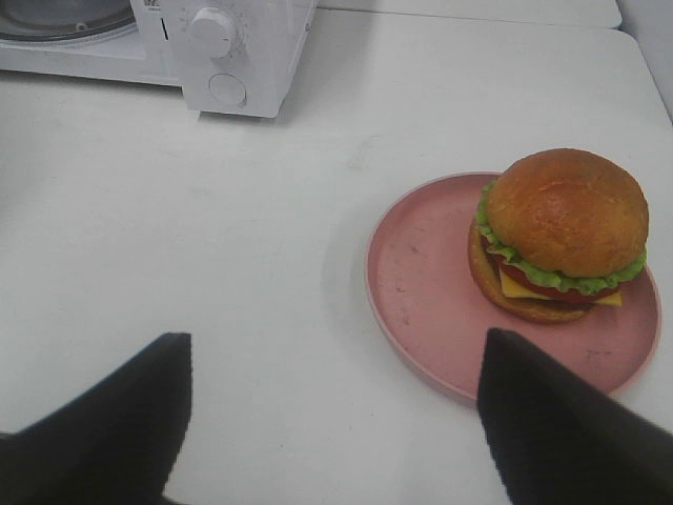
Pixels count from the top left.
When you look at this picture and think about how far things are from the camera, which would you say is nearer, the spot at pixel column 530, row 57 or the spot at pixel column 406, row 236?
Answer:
the spot at pixel column 406, row 236
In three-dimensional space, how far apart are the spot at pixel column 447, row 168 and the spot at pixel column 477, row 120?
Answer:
3.2 inches
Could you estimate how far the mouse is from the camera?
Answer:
I can't see the mouse here.
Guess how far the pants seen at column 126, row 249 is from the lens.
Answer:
I'd need a view that shows the pants, and this one doesn't.
